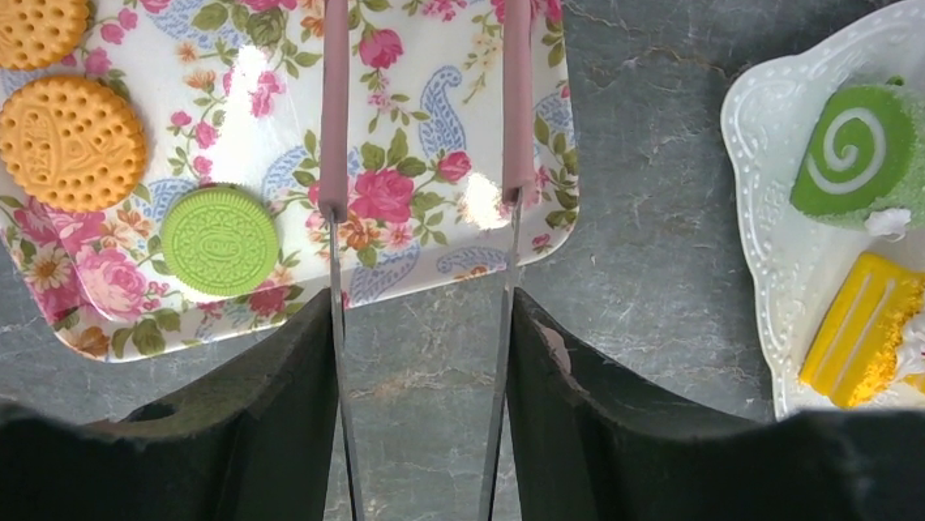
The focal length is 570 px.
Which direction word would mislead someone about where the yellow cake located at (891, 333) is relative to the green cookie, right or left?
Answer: Left
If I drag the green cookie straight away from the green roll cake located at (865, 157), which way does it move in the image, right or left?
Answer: Left
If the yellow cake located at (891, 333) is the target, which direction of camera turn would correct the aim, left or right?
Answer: Right
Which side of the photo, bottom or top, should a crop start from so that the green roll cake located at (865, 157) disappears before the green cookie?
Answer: Top
